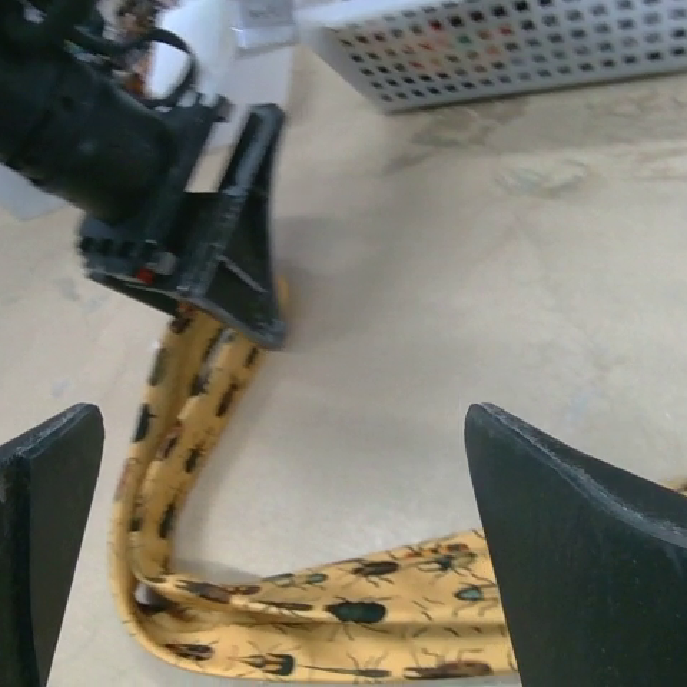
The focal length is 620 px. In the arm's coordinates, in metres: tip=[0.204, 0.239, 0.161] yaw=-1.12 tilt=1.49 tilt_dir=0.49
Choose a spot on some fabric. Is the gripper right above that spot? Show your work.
Fabric: at (385, 616)
Where the gripper would land: (452, 558)
Error right in the image ≈ -0.027 m
Error up in the image ≈ -0.021 m
Image right, in the arm's axes = (cos(yaw), sin(yaw)) = (cos(-1.12), sin(-1.12)) = (0.436, -0.900)
Image up, in the arm's axes = (-sin(yaw), cos(yaw)) = (0.900, 0.436)
Move = error right × image right + error up × image up = -0.027 × (0.436, -0.900) + (-0.021) × (0.900, 0.436) = (-0.031, 0.015) m
Target = tip + move = (0.204, 0.239) + (-0.031, 0.015) = (0.173, 0.254) m
Distance to move = √((-0.031)² + 0.015²) = 0.034 m
Lined up (within 0.02 m)? 0.034 ≥ 0.02, so no
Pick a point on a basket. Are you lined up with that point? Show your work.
Basket: at (422, 53)
Where the gripper would land: (452, 558)
Error right in the image ≈ 0.038 m (measured parallel to the ground, though from here the point appears left of the landing spot)
Error up in the image ≈ 0.242 m
Image right, in the arm's axes = (cos(yaw), sin(yaw)) = (cos(-1.12), sin(-1.12)) = (0.436, -0.900)
Image up, in the arm's axes = (-sin(yaw), cos(yaw)) = (0.900, 0.436)
Move = error right × image right + error up × image up = 0.038 × (0.436, -0.900) + 0.242 × (0.900, 0.436) = (0.234, 0.071) m
Target = tip + move = (0.204, 0.239) + (0.234, 0.071) = (0.438, 0.310) m
Distance to move = √(0.234² + 0.071²) = 0.245 m
Lined up (within 0.02 m)? 0.245 ≥ 0.02, so no
